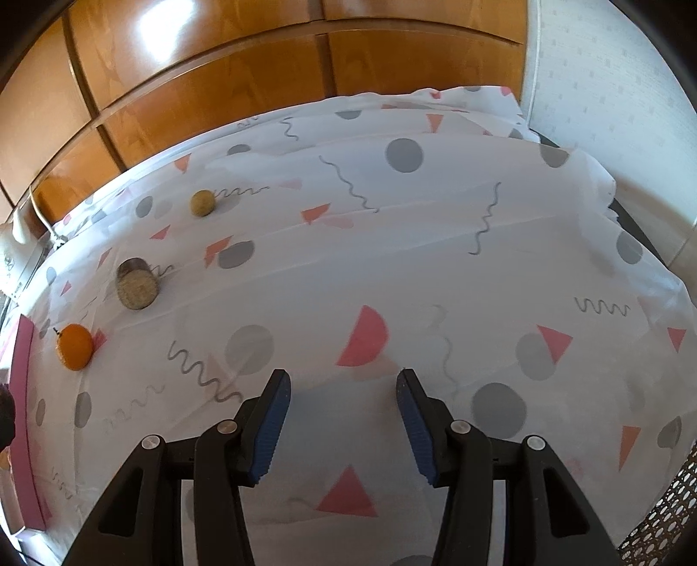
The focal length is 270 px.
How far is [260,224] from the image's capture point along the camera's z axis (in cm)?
20.5

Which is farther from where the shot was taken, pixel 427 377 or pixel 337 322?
pixel 337 322

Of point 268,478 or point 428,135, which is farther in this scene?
point 428,135

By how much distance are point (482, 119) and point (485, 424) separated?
1.127ft

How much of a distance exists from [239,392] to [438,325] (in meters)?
0.114

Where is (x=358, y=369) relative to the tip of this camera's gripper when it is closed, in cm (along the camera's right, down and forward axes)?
(0.7, -0.4, 0.2)

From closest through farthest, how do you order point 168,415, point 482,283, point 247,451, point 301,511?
point 247,451, point 301,511, point 168,415, point 482,283

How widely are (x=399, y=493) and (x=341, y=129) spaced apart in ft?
1.039

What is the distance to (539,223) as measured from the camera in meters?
0.170

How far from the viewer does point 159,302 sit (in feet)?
0.567

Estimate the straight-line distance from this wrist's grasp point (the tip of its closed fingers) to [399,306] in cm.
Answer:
5.1

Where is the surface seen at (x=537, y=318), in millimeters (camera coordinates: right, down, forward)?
(120, 9, 132)

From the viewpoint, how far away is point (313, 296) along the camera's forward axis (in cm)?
15.9

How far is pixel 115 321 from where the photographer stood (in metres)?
0.168

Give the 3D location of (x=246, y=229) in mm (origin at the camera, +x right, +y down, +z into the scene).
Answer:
(-79, -61, 205)

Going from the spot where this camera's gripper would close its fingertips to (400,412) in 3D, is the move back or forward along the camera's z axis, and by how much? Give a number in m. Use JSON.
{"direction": "back", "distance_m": 0.023}

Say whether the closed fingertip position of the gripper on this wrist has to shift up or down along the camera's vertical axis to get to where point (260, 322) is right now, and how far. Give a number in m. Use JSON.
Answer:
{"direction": "up", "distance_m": 0.026}

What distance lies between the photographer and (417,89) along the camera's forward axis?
0.324m

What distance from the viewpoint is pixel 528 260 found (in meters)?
0.156

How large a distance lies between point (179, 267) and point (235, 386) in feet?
0.403

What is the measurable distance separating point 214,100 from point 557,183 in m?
0.451

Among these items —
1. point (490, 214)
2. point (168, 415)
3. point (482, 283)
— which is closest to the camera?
point (168, 415)

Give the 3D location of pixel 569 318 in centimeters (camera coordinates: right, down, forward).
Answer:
(14.8, 0.9, 12.8)

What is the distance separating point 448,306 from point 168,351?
178 millimetres

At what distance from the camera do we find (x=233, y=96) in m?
0.289

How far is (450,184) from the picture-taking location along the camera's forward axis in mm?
192

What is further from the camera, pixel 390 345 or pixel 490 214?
pixel 490 214
